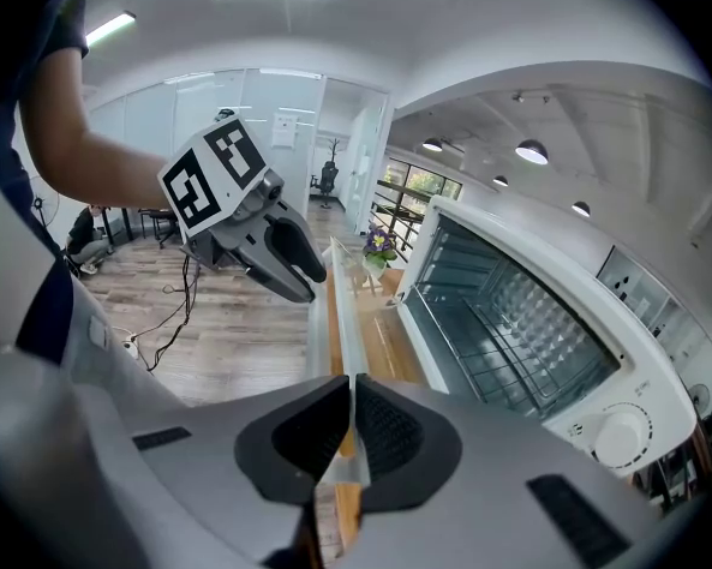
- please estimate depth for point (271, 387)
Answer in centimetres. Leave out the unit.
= 88.6
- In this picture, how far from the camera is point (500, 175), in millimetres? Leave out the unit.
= 3909
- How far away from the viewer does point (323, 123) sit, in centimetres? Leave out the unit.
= 334.8
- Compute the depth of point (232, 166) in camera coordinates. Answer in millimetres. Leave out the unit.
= 110
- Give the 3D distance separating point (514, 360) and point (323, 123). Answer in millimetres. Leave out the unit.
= 5063
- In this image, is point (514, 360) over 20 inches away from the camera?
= no
